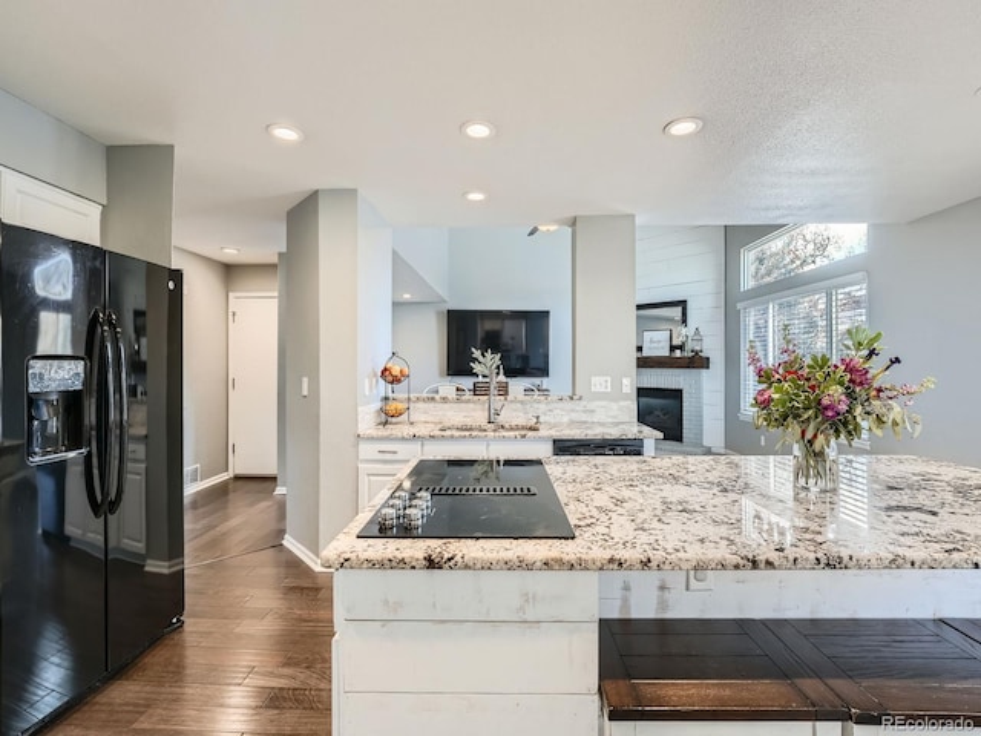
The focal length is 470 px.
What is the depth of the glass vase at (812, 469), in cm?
139.7
